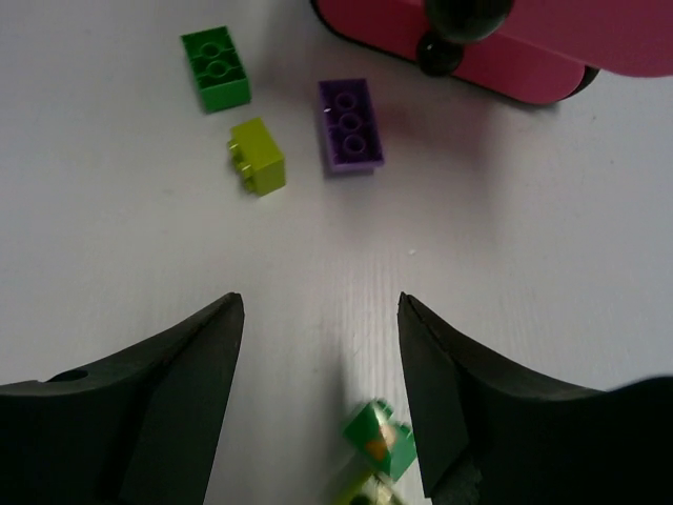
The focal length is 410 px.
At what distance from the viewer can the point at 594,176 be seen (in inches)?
11.06

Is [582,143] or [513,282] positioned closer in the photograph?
[513,282]

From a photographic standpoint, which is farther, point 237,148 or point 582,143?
point 582,143

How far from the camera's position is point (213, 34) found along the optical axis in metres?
0.27

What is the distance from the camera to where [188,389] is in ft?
0.32

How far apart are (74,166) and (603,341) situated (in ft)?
1.10

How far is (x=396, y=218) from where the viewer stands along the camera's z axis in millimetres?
257

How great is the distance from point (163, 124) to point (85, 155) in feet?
0.17

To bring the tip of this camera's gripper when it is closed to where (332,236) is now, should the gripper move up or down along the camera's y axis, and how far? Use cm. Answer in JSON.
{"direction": "up", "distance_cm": 3.0}

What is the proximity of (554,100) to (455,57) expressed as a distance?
0.08 m

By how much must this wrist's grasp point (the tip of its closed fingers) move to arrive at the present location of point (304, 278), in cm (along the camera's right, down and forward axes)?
(-1.2, -0.5, 9.0)

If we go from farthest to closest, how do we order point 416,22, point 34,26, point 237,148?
point 34,26 → point 416,22 → point 237,148

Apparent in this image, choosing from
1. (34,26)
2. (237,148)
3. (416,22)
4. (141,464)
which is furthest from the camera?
(34,26)

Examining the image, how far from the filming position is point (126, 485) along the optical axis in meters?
0.07

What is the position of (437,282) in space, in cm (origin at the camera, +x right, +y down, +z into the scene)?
(6.0, 1.4, 24.5)

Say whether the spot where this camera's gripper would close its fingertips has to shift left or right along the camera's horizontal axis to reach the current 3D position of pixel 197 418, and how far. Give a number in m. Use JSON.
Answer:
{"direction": "left", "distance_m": 0.029}

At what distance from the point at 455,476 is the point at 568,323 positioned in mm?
199

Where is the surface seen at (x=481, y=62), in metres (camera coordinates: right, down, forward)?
(0.094, -0.128, 0.266)

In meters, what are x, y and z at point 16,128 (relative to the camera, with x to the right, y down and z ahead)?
(-0.202, -0.082, 0.256)

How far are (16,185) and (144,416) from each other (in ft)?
0.79

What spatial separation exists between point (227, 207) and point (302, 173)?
52 mm

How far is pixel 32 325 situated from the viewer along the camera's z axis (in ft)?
0.71

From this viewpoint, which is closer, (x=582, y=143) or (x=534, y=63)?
(x=534, y=63)

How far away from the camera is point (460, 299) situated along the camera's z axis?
243 mm

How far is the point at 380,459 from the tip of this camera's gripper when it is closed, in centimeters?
8.3

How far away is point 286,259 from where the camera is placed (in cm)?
24.2

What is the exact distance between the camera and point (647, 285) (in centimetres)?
25.6
